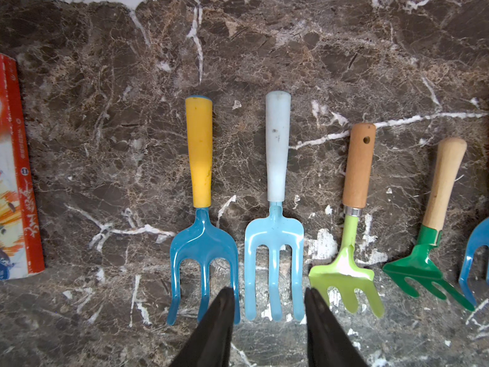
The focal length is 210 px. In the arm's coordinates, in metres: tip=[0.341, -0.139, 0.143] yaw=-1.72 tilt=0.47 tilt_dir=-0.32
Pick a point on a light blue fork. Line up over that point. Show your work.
Light blue fork: at (274, 231)
Going straight down, the gripper lands at: (258, 234)
Gap right in the image ≈ 0.016 m
Gap up in the image ≈ 0.002 m
Image right, in the arm's axes = (cos(yaw), sin(yaw)) = (cos(-1.72), sin(-1.72)) = (-0.149, -0.989)
Image up, in the arm's axes = (-sin(yaw), cos(yaw)) = (0.989, -0.149)
Move = gap right · image right + gap up · image up = 0.016 · (-0.149, -0.989) + 0.002 · (0.989, -0.149) = (0.000, -0.016) m
Goal = tip + move = (0.341, -0.139) + (0.000, -0.016) = (0.341, -0.155) m
Length of the move = √(0.000² + (-0.016)²) = 0.016 m
Lined up already (within 0.02 m)? 0.016 < 0.02, so yes
